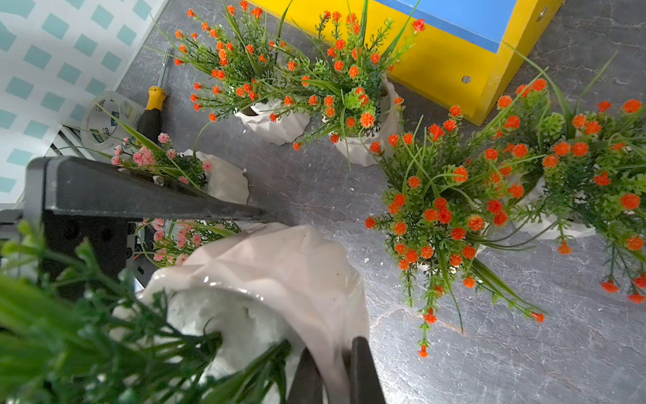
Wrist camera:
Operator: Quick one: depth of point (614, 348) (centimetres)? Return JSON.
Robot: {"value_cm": 28.5}
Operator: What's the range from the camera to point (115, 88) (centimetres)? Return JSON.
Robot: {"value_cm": 60.2}
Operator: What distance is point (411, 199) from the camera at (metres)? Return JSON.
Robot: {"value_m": 0.209}
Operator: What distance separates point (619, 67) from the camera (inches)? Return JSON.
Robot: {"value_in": 12.5}
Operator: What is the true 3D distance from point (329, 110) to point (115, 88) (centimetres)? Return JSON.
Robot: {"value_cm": 56.8}
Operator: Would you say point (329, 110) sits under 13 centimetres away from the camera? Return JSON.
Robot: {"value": false}
